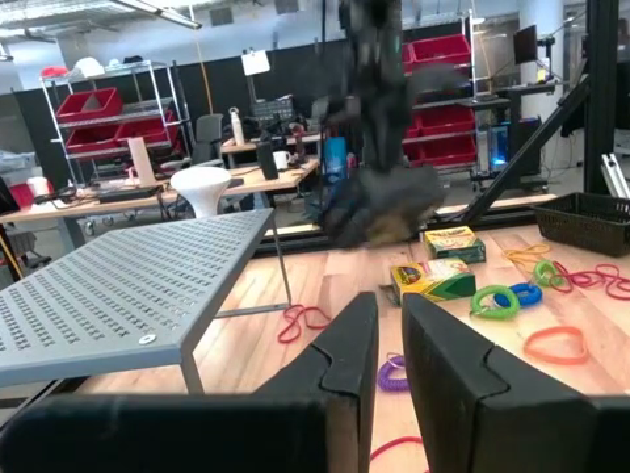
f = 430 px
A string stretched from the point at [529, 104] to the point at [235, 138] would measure two hundred fifty-seven centimetres.
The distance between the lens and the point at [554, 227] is sixty-three centimetres.
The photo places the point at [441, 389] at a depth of seven centimetres.
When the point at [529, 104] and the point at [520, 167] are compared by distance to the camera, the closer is the point at [520, 167].
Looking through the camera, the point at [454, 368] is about six centimetres away.
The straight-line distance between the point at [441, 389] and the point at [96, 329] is twenty-seven centimetres.
